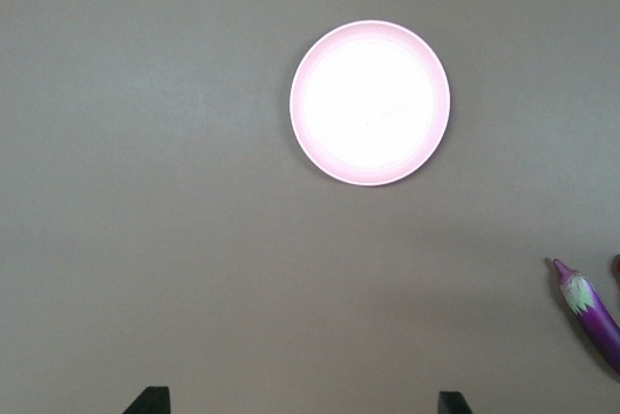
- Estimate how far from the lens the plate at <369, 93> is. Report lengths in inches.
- The plate at <369, 93> sits about 22.8 in away.
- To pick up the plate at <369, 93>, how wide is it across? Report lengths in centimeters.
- Maybe 19.8 cm.
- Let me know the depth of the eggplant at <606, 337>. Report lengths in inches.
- It's roughly 23.7 in from the lens.
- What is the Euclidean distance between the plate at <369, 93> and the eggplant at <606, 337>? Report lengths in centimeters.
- roughly 45.0 cm
